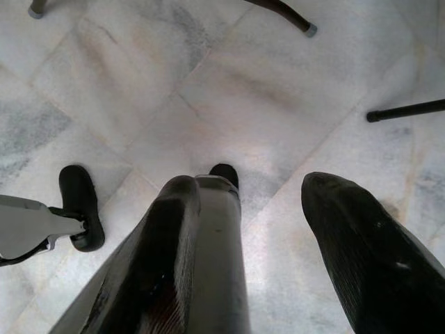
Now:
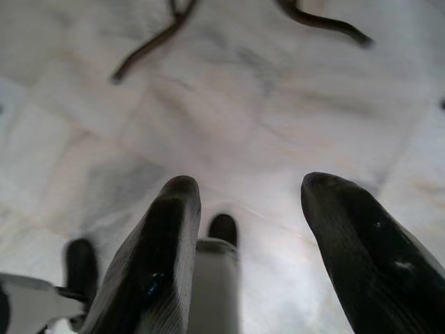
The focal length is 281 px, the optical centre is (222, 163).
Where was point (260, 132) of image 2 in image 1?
[175, 103]
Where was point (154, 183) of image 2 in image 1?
[58, 133]
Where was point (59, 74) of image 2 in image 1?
out of view
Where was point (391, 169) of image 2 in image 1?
[296, 167]
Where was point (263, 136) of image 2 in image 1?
[178, 107]
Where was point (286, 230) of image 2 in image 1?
hidden
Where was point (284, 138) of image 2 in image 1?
[199, 115]
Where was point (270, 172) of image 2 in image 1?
[176, 146]
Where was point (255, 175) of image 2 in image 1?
[160, 145]
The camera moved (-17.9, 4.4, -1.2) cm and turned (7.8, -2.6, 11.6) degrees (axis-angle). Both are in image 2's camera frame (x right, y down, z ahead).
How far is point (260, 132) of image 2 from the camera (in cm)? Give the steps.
Same point in image 1: (175, 103)
Lens distortion: small
With the camera's turn undone = (175, 103) rotated by (-7.8, 2.6, -11.6) degrees = (182, 151)
Shift in x = 182 - 260 = -78 px
Pixels from centre = 182 - 222 = -40 px
Depth = (focal length * move right - pixels from centre * move ahead) / shift = (281 * (-17.9) - (-40) * (-1.2)) / (-78) = (-5029.9 - 48) / (-78) = -5077.9 / (-78) = 65.1 cm
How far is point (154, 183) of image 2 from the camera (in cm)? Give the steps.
Same point in image 1: (58, 133)
Lens distortion: small
With the camera's turn undone = (58, 133) rotated by (-7.8, 2.6, -11.6) degrees = (75, 203)
Shift in x = 75 - 154 = -79 px
Pixels from centre = 75 - 222 = -147 px
Depth = (focal length * move right - pixels from centre * move ahead) / shift = (281 * (-17.9) - (-147) * (-1.2)) / (-79) = (-5029.9 - 176.4) / (-79) = -5206.3 / (-79) = 65.9 cm
